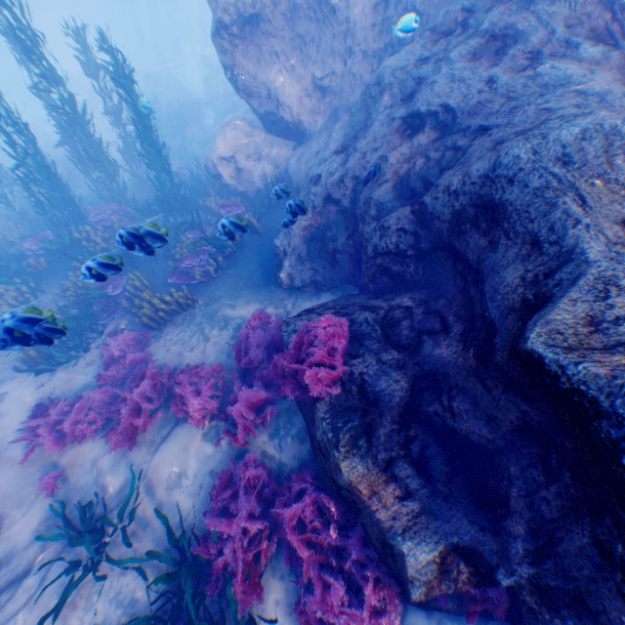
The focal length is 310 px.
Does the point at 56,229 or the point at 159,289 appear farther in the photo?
the point at 56,229

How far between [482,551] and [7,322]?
6692mm

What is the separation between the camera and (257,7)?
30.9 ft

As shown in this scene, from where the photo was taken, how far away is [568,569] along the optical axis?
9.21 feet

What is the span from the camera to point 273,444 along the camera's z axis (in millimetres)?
5363

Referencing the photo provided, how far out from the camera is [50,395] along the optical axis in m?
7.11

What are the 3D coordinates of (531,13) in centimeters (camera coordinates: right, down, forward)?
(396, -541, 565)

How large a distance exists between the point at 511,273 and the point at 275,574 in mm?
5046

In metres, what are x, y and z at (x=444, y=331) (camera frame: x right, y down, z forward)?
(1.91, 0.28, 4.52)

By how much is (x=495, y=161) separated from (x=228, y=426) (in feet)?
19.2

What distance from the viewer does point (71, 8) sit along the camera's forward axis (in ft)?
172

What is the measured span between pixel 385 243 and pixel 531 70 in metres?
3.69

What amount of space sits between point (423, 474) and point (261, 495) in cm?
243

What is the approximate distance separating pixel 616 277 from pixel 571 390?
1.22 m

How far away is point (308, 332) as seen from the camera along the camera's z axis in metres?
4.99

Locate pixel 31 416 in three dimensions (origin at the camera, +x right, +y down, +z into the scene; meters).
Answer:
(-5.99, 2.22, 6.66)

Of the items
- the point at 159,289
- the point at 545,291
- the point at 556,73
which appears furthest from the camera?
the point at 159,289

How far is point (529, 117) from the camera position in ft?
14.8

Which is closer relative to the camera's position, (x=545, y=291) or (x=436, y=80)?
(x=545, y=291)

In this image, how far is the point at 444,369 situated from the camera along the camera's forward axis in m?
4.30

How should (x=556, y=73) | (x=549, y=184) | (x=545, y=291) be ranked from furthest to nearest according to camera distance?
(x=556, y=73), (x=549, y=184), (x=545, y=291)

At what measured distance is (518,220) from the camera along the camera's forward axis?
363 cm

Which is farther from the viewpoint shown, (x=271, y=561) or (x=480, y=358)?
(x=271, y=561)
